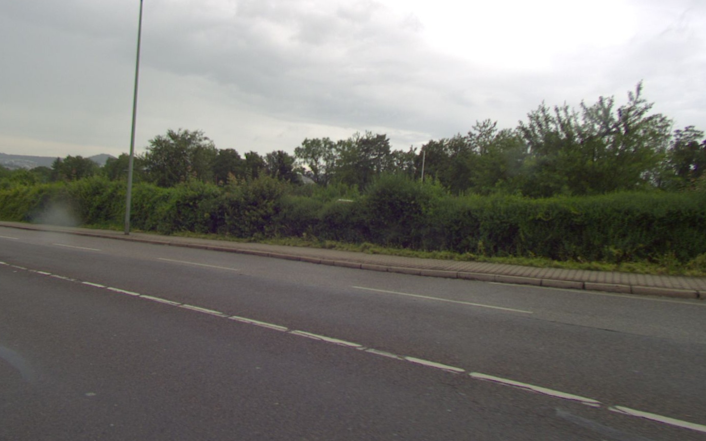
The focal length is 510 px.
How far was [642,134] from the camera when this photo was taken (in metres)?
17.6

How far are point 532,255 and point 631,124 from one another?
659cm

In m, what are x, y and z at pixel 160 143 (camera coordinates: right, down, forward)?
(-11.08, -4.29, 28.37)

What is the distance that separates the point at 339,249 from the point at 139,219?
1163 cm

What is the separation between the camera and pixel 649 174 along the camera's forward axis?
1713cm

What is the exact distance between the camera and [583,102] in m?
17.6

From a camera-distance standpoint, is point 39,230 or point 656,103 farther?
point 39,230

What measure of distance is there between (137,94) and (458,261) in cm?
1494

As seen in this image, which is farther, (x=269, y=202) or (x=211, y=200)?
(x=211, y=200)

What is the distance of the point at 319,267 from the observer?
530 inches

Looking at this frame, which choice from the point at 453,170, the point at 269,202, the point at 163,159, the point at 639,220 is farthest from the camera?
the point at 453,170

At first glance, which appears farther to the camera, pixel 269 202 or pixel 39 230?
pixel 39 230

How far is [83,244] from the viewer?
1772 centimetres

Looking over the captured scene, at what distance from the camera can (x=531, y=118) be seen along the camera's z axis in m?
17.8

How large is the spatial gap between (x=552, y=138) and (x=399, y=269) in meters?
7.66

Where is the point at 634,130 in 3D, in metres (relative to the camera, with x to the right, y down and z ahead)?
(8.54, -2.72, 16.57)

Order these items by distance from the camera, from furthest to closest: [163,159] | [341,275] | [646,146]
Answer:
[163,159]
[646,146]
[341,275]

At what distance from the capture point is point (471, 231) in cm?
1437

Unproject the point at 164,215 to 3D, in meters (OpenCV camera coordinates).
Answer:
(-8.08, -0.20, 21.24)

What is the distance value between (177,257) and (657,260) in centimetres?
1182

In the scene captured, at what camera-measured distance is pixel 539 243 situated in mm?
13633

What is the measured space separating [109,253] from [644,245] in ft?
45.3

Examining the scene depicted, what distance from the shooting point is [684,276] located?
11.8 m
